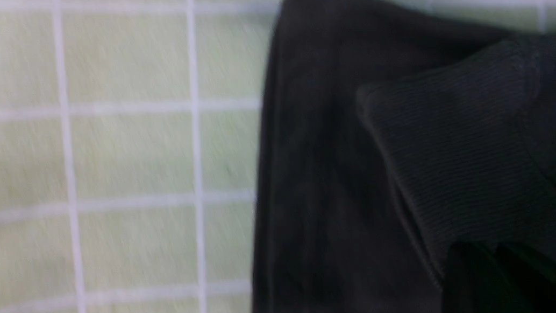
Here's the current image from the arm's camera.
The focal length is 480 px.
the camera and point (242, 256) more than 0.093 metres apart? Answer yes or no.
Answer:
Yes.
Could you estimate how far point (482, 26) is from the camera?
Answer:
Close to 18.7 centimetres.
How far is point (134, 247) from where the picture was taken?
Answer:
The depth is 19.2 centimetres.
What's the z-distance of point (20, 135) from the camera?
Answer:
18.0 centimetres.
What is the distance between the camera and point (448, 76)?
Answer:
Around 17.9 centimetres.
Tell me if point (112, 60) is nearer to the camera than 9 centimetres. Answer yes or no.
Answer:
No.
